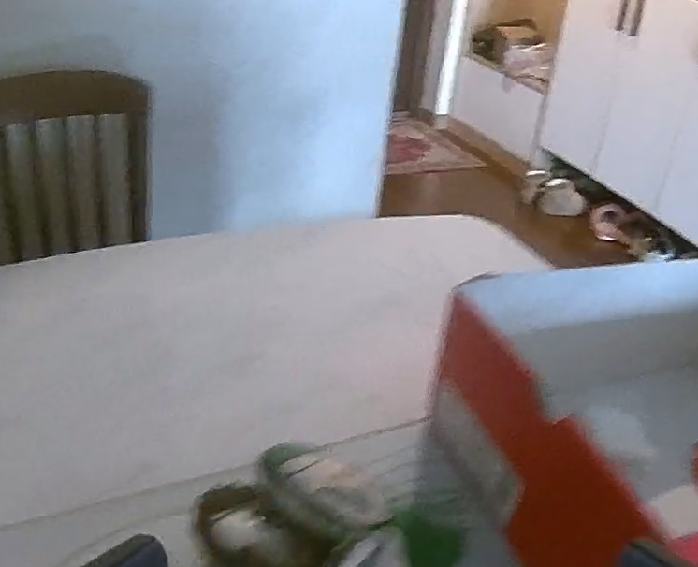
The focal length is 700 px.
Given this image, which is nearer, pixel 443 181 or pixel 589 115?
pixel 589 115

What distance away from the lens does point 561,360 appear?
44.9cm

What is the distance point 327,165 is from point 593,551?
1180mm

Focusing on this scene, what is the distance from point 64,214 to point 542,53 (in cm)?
206.9

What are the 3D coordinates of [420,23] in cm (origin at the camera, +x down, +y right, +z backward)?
(-117.4, 30.1, -294.9)

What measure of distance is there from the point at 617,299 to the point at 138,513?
0.330 meters

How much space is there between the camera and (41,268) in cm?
55.6

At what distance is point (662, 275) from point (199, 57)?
3.092ft

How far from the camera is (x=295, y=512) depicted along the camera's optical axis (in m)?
0.313

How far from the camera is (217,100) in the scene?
121.2 cm

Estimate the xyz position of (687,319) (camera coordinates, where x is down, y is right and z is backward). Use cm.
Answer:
(2.2, 25.4, -47.9)

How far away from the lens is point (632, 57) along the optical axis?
207.9 centimetres

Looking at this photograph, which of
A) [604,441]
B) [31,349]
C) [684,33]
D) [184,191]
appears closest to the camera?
[604,441]

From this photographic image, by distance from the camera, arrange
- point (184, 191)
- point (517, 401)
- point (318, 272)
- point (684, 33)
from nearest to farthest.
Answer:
point (517, 401)
point (318, 272)
point (184, 191)
point (684, 33)

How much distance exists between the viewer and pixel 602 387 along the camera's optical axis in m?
0.478

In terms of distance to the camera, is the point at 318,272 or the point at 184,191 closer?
the point at 318,272

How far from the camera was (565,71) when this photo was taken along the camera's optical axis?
2369 millimetres

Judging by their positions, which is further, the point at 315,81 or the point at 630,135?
the point at 630,135

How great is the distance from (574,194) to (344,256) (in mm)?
1993

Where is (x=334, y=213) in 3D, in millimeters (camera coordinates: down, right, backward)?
(-148, -32, -1464)

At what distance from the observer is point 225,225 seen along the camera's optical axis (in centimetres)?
135.5

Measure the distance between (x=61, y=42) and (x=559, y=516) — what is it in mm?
1056

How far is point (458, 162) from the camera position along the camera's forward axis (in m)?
2.810
